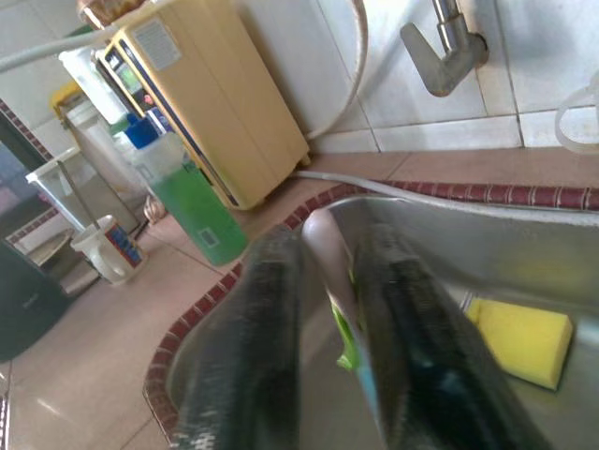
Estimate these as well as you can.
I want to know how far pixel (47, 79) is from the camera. 89.1 centimeters.
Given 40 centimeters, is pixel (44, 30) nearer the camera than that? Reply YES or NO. NO.
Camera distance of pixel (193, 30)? 46.0 centimeters.
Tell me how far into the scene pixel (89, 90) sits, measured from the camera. 68.9 centimeters.
